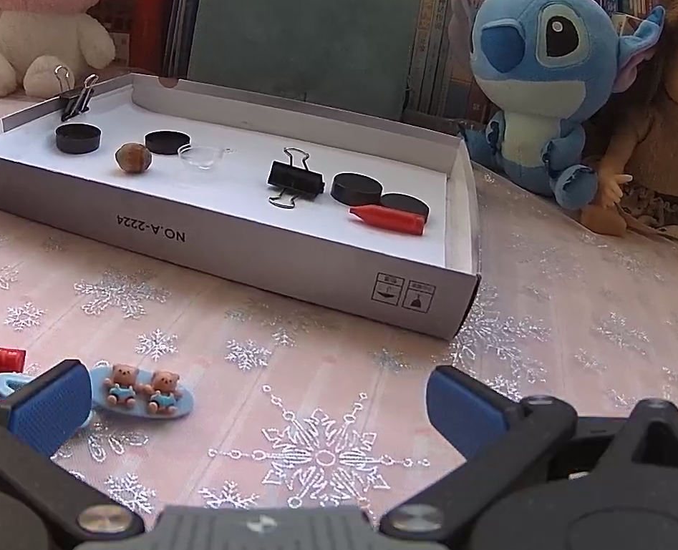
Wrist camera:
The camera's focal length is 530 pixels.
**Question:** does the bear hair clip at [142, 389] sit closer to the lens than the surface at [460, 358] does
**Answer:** Yes.

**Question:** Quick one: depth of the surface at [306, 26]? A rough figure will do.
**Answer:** ~46 centimeters.

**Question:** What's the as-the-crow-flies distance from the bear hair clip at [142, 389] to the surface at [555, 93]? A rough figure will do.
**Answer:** ~37 centimeters.

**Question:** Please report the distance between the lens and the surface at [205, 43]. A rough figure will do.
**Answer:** ~48 centimeters.

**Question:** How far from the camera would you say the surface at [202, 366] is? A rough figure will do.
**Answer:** ~20 centimeters.

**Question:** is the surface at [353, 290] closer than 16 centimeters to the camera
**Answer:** No.

